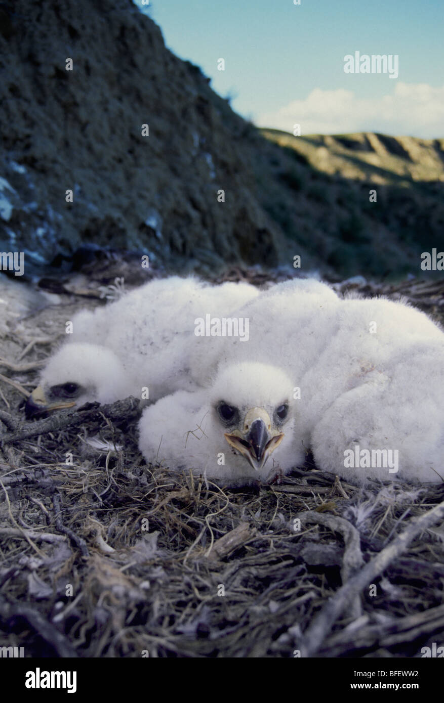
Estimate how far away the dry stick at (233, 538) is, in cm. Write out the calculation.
Endpoints: (207, 558), (251, 527)
Real size ≈ 3.3 cm
Size in the image = √((251 - 207)² + (558 - 527)²) = 54 px
Focal length ≈ 850 px
Depth = focal length × real size / size in the image = 850 × 3.3 / 54 = 51.9 cm
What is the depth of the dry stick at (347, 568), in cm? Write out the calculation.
Endpoints: (303, 511), (359, 616)
Real size ≈ 7.0 cm
Size in the image = √((359 - 303)² + (616 - 511)²) = 119 px
Depth = focal length × real size / size in the image = 850 × 7.0 / 119 = 50.0 cm
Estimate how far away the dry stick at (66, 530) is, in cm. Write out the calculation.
Endpoints: (53, 494), (87, 557)
Real size ≈ 4.5 cm
Size in the image = √((87 - 53)² + (557 - 494)²) = 72 px
Depth = focal length × real size / size in the image = 850 × 4.5 / 72 = 53.1 cm
